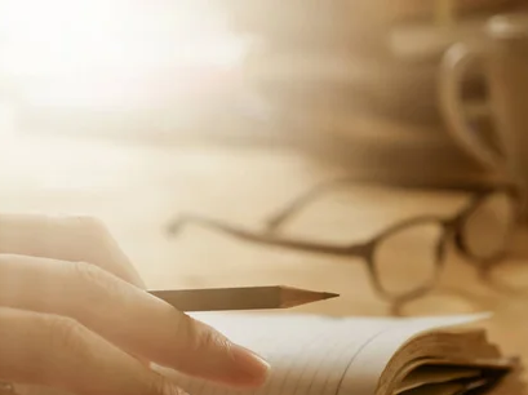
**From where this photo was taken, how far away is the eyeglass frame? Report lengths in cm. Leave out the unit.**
74.2

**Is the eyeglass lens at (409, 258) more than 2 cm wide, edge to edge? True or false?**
true

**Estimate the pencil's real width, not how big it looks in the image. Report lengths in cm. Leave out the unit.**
0.7

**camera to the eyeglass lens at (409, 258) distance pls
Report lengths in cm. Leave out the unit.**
79.1

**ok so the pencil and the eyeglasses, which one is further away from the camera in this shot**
eyeglasses

